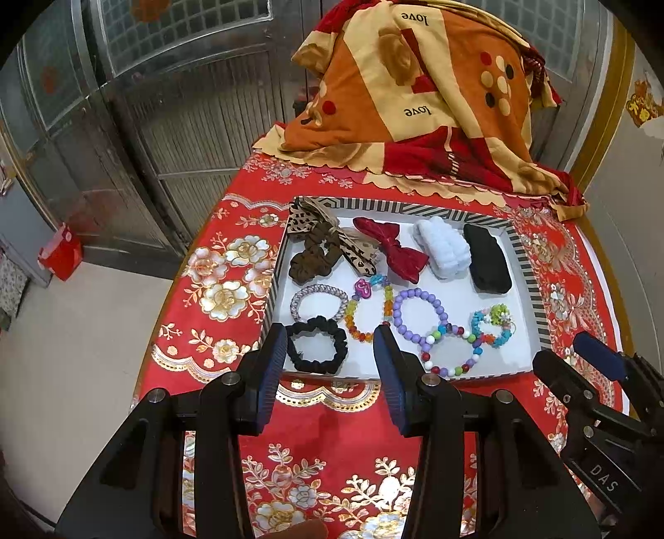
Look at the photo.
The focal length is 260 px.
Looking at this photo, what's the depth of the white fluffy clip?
Approximately 287 millimeters.
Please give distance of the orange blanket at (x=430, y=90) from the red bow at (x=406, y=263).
Approximately 396 millimeters.
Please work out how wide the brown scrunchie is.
Approximately 40 millimeters.
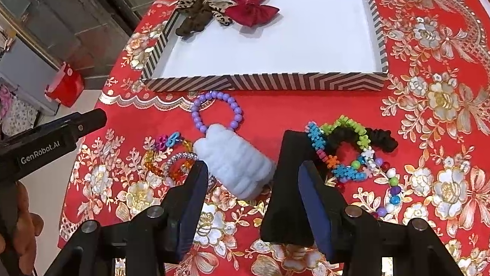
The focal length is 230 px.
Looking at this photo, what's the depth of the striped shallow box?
Approximately 239 millimeters.
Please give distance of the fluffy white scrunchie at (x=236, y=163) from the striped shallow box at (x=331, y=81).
Approximately 132 millimeters.
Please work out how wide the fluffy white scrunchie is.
Approximately 47 millimeters.
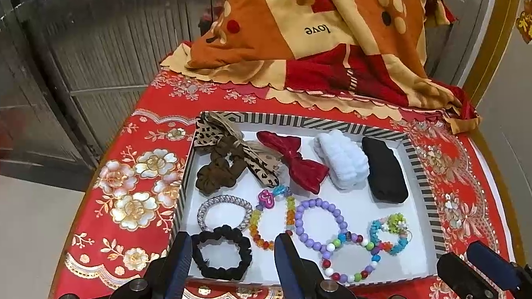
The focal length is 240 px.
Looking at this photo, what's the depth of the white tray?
Approximately 238 millimeters.
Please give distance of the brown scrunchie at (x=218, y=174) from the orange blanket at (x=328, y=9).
Approximately 436 millimeters.
